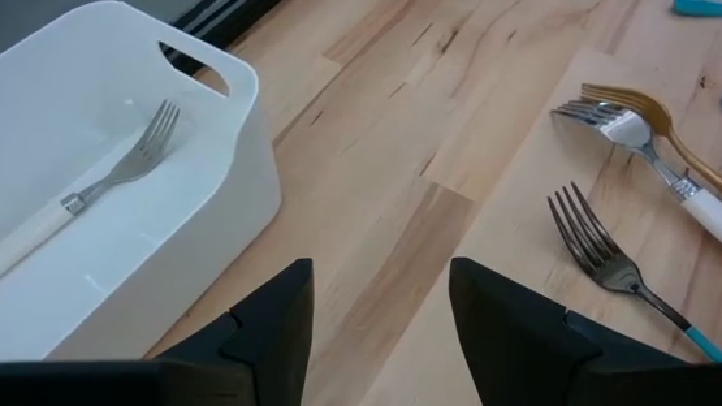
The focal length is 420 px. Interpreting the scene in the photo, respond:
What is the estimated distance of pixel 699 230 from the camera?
211mm

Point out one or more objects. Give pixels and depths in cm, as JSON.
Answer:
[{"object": "white bin", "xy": [236, 189], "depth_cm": 18.6}, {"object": "white-handled fork", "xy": [78, 201], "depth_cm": 23.8}]

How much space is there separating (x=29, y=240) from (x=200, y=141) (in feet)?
0.36

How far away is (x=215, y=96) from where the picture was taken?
0.22m

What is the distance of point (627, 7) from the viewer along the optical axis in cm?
30.5

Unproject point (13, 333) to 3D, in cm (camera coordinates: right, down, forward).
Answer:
(-17.6, 6.6, 20.3)

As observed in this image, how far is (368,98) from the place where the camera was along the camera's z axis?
0.914 feet

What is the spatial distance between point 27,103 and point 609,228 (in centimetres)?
31.0

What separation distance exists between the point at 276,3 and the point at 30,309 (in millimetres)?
276

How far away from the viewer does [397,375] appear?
0.19 metres

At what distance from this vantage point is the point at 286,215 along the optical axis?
23.4cm

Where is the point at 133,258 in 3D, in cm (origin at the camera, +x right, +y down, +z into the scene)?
(-12.4, 3.0, 22.4)

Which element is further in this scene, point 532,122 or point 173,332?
point 532,122

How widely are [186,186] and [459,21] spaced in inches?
8.88

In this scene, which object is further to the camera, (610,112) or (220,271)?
(610,112)

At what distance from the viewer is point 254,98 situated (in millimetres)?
171

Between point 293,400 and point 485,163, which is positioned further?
point 485,163

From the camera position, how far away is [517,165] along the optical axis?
240mm
